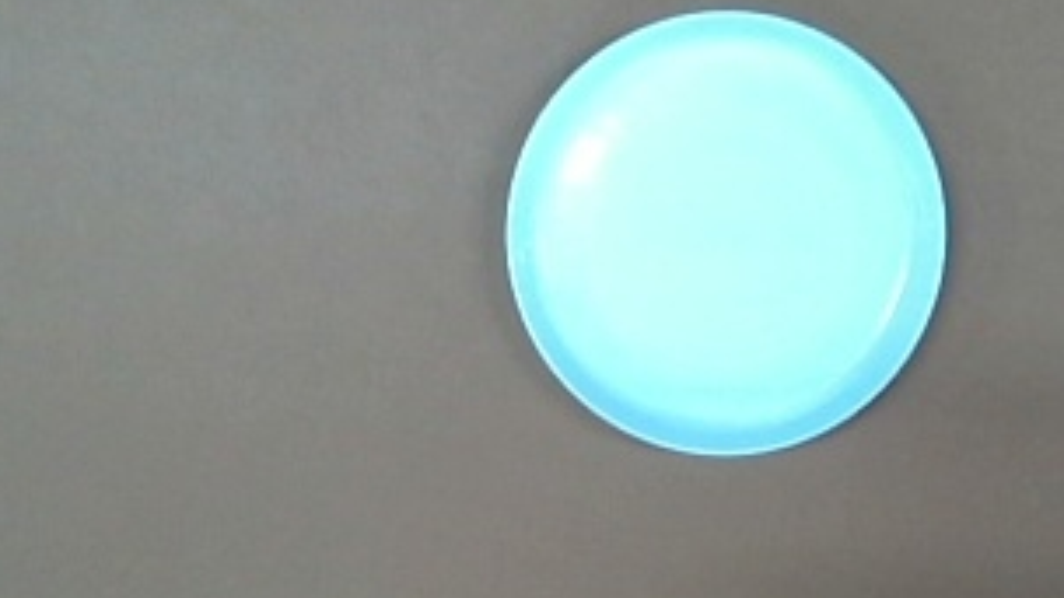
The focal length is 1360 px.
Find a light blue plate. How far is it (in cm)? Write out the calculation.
Location: (722, 197)
Endpoints: (726, 12), (726, 452)
Size in pixels = 452 - 12 = 440 px
Actual size: about 18.5 cm
Depth = focal length * actual size / size in pixels = 1360 * 18.5 / 440 = 57.2 cm
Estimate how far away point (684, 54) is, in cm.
56.8
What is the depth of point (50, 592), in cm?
61.5
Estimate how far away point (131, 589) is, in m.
0.61
